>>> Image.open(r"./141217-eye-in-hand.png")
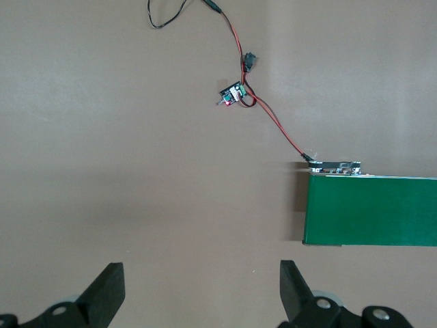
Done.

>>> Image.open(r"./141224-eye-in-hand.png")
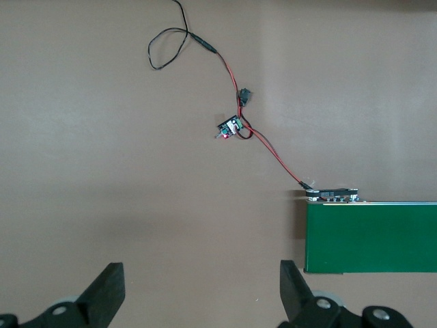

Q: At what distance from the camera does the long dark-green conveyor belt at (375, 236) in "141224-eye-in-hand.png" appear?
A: Approx. 55.6 cm.
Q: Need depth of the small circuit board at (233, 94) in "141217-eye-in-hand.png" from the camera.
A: Approx. 56.9 cm.
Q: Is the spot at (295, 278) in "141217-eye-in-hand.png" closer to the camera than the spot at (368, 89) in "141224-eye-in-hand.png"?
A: Yes.
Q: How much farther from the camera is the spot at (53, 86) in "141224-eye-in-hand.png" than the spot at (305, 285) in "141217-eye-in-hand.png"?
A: 47.5 cm.
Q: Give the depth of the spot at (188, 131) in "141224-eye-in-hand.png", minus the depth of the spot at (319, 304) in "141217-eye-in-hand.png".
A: 50.2 cm.
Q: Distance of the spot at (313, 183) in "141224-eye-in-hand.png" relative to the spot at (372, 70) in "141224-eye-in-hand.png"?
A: Approx. 29.0 cm.
